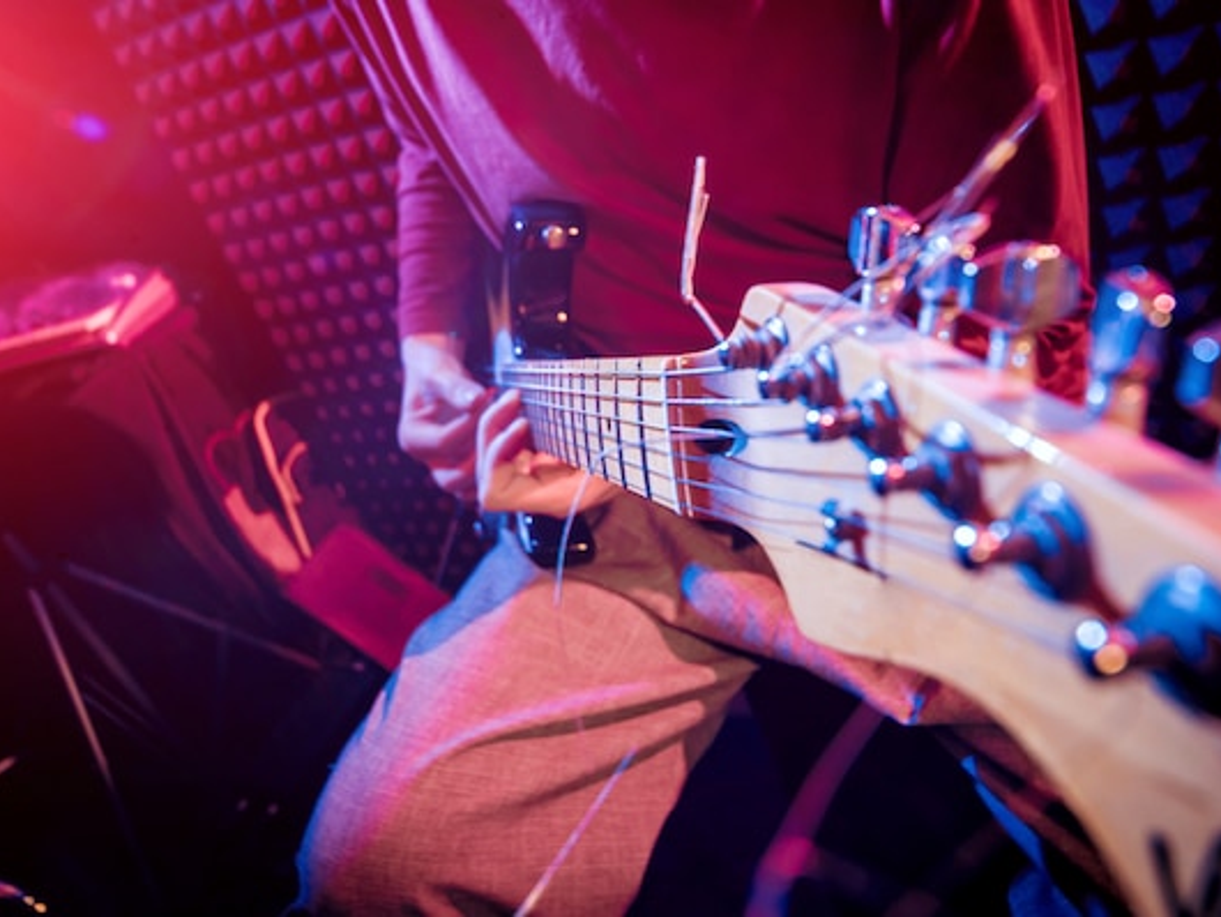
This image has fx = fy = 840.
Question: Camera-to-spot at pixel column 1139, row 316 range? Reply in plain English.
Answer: Approximately 266 mm.

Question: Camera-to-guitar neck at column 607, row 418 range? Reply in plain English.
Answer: Approximately 553 mm.

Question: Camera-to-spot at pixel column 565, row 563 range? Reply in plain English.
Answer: Approximately 700 mm.

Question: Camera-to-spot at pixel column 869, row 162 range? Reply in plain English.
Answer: Approximately 596 mm.

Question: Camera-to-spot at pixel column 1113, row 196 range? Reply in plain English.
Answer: Approximately 764 mm.

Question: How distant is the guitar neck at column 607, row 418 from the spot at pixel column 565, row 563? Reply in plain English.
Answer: Estimated: 191 mm.

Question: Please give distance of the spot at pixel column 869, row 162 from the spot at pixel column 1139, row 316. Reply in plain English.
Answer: My estimate is 370 mm.

